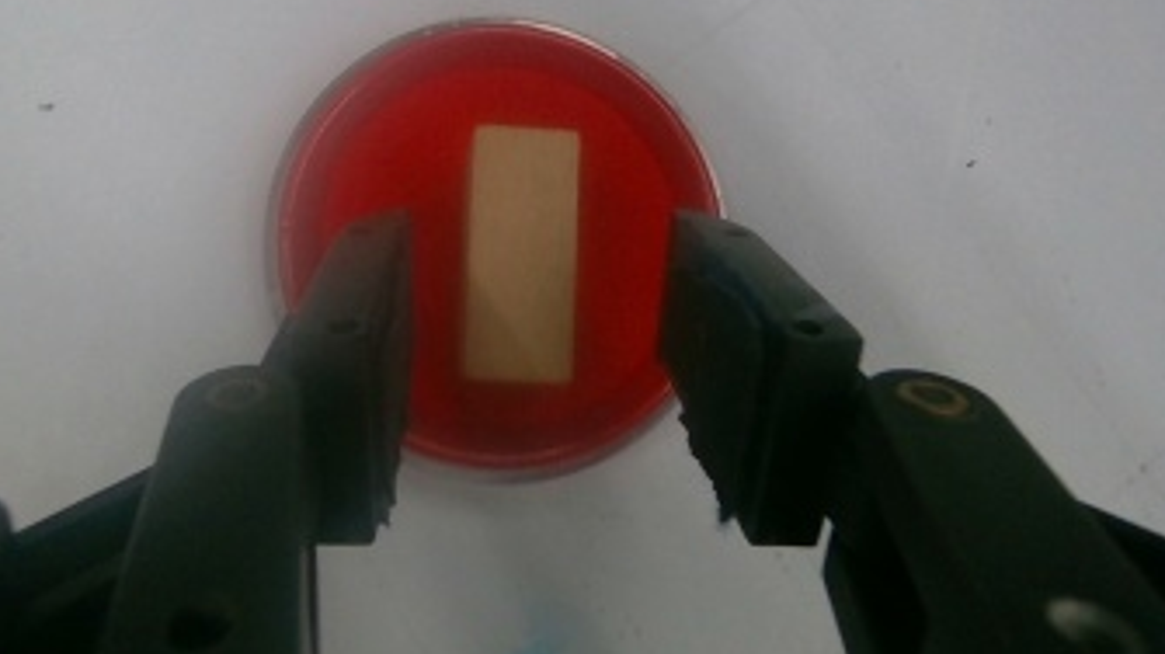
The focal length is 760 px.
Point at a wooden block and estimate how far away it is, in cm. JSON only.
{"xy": [523, 158], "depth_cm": 10.9}
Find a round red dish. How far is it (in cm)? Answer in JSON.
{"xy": [467, 74], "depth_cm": 13.3}
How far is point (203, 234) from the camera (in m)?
0.14
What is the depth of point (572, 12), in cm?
15.0
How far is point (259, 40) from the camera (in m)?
0.14
